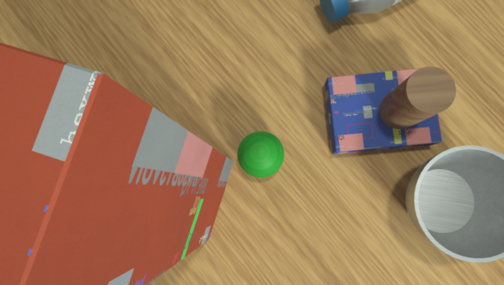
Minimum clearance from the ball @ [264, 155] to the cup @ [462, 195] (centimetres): 9.9
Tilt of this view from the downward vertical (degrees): 8
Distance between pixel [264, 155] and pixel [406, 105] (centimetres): 11.0
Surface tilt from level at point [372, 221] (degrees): 0
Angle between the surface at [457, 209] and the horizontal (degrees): 0
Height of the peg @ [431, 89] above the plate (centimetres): 6.3
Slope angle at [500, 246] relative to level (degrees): 84
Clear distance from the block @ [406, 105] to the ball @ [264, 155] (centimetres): 4.3
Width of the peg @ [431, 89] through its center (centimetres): 3.2
